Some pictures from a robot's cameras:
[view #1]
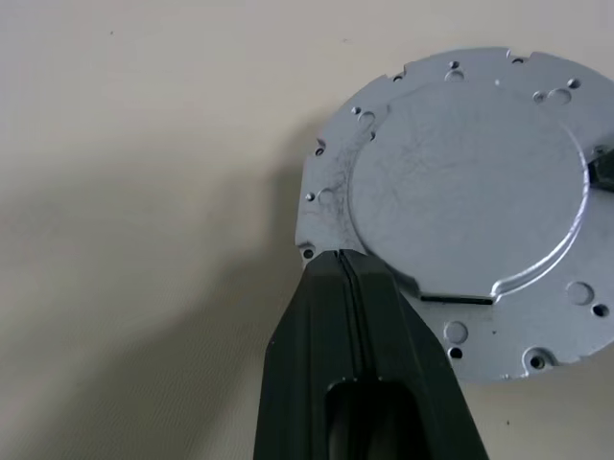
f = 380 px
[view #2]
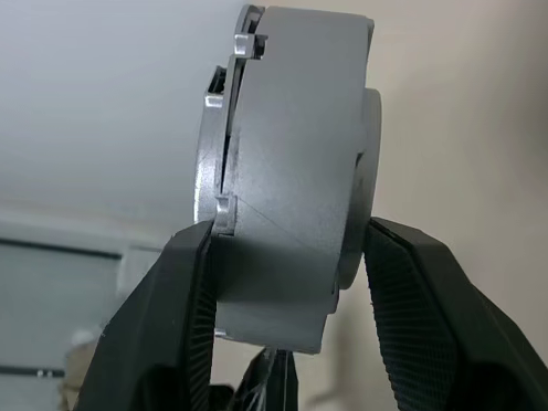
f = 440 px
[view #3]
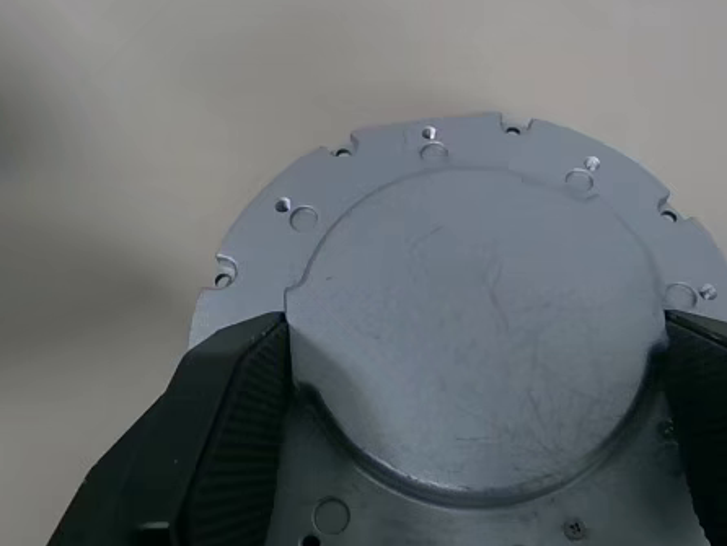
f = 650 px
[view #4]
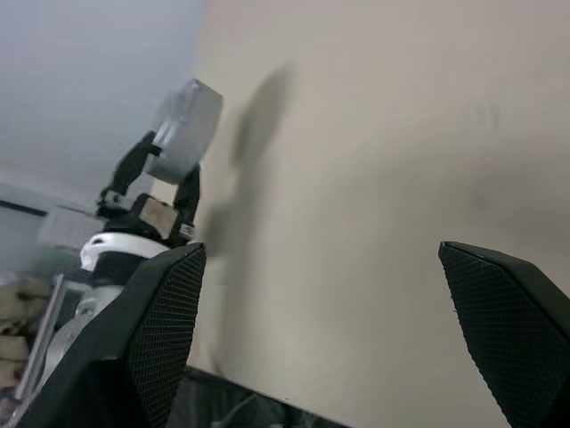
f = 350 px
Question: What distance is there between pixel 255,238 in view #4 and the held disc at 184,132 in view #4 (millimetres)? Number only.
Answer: 96

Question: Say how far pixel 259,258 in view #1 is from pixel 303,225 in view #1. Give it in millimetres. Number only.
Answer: 35

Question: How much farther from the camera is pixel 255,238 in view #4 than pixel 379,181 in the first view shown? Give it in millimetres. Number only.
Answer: 175

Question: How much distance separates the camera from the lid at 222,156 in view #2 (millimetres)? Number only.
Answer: 89

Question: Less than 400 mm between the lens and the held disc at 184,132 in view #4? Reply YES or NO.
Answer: YES

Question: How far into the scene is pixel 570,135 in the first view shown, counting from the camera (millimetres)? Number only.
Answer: 94

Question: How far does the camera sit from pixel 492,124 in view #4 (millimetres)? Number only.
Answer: 141

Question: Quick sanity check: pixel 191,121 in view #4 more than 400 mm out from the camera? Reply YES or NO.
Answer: NO

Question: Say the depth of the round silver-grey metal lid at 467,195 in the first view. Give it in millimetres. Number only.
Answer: 94

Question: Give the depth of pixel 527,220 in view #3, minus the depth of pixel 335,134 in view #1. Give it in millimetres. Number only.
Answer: -21

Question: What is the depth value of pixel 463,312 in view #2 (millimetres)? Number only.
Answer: 67

